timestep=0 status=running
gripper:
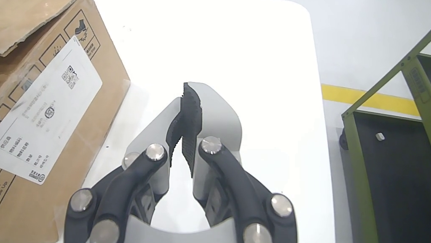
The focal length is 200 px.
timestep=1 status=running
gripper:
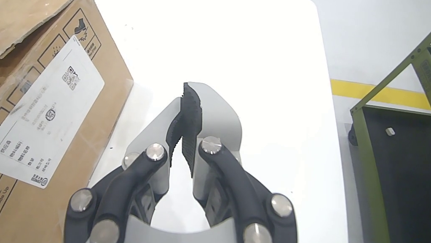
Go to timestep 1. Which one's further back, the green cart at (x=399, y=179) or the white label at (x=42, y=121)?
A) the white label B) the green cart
B

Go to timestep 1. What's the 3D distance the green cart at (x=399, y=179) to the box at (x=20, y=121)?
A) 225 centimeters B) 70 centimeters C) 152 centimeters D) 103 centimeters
D

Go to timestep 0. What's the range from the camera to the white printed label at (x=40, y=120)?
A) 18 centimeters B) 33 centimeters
A

